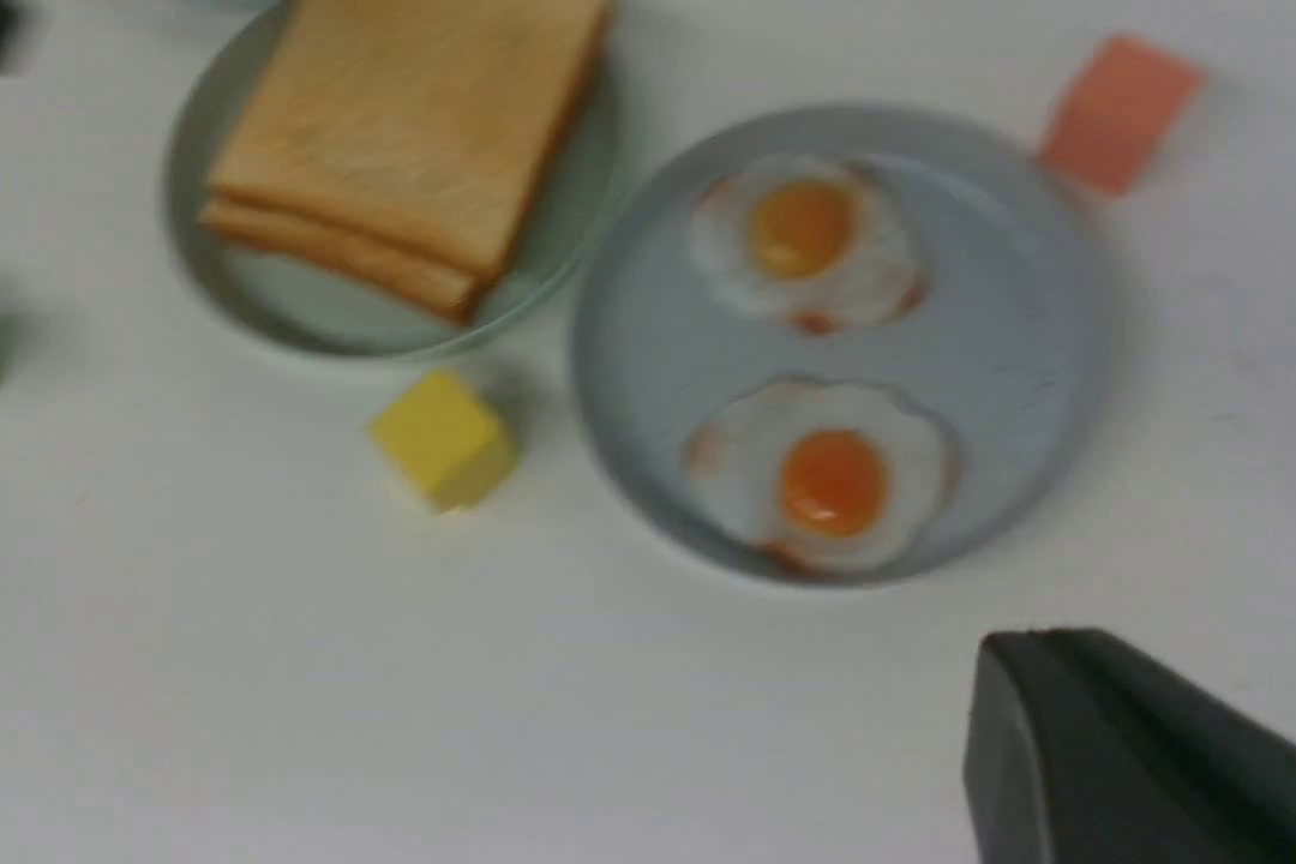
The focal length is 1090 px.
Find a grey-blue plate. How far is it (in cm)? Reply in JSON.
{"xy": [996, 352], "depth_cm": 39.2}
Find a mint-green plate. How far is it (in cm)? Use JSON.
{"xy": [313, 310], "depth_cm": 43.4}
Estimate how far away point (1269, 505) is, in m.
0.36
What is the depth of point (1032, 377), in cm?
38.7
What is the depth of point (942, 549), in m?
0.37
